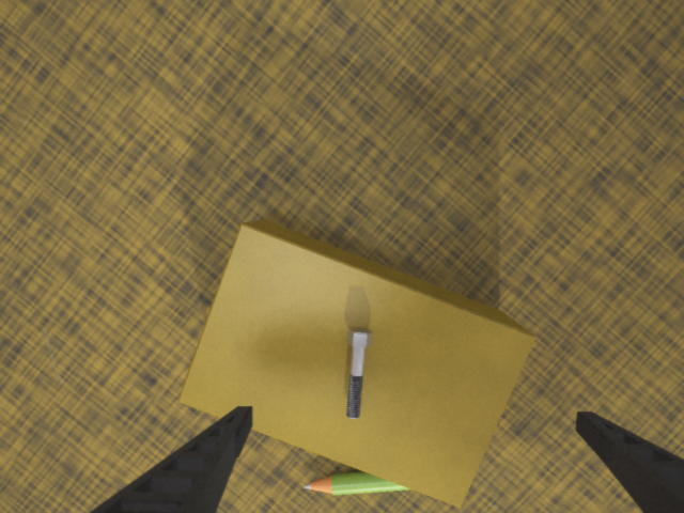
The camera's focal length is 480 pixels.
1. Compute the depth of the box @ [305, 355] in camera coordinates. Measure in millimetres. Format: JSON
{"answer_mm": 205}
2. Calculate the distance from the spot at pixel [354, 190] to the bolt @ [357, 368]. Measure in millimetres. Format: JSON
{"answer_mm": 95}
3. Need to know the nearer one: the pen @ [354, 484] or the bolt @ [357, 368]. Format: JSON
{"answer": "bolt"}
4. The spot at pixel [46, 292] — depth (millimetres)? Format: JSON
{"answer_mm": 259}
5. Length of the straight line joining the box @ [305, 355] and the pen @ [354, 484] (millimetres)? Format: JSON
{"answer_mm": 96}
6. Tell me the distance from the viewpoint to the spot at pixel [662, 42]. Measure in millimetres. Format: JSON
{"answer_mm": 237}
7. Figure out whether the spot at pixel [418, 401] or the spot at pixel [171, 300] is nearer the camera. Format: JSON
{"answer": "spot at pixel [418, 401]"}
